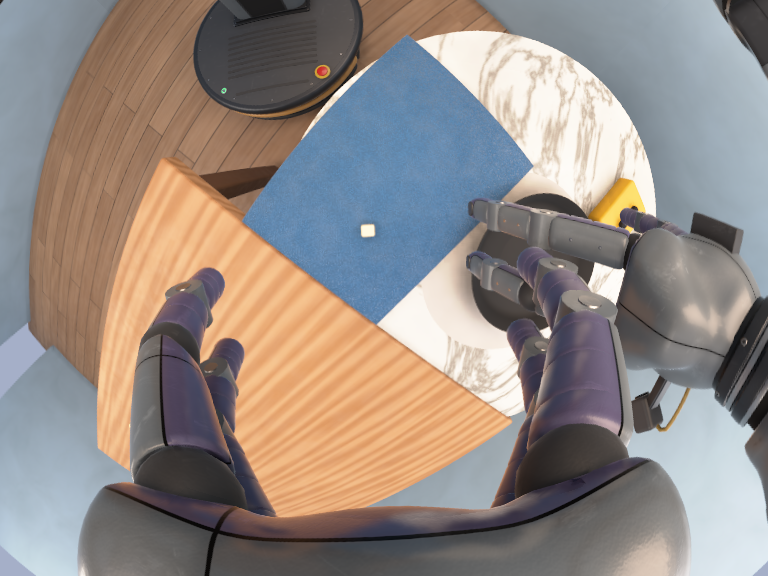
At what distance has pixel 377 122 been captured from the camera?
0.389 metres

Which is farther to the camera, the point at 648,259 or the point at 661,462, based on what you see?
the point at 661,462

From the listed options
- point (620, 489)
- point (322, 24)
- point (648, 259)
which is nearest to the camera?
point (620, 489)

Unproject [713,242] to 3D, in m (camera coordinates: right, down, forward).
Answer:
(0.164, -0.023, 0.078)

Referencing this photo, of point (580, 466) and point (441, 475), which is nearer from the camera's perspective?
point (580, 466)

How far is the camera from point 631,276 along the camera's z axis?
0.106 metres

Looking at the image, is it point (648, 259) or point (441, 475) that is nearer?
point (648, 259)

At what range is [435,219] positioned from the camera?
45.8 cm

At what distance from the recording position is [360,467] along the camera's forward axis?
2.385 feet

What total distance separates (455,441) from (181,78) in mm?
1717

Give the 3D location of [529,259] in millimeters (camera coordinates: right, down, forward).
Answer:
(72, -14, 134)

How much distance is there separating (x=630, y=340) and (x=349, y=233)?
16.11 inches

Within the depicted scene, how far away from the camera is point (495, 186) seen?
0.439m

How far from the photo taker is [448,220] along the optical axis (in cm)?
46.0

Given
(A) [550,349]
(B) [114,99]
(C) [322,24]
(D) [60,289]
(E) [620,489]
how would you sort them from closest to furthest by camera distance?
(E) [620,489] < (A) [550,349] < (C) [322,24] < (B) [114,99] < (D) [60,289]

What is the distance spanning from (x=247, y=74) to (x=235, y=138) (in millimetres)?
359

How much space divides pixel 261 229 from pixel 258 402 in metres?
0.398

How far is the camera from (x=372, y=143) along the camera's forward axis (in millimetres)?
403

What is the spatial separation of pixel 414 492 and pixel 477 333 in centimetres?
161.2

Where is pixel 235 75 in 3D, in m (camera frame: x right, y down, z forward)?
(-0.476, -0.681, 0.687)

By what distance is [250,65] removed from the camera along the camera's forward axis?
680 millimetres

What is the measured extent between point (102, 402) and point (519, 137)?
133.9 cm

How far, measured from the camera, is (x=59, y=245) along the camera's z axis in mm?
1048
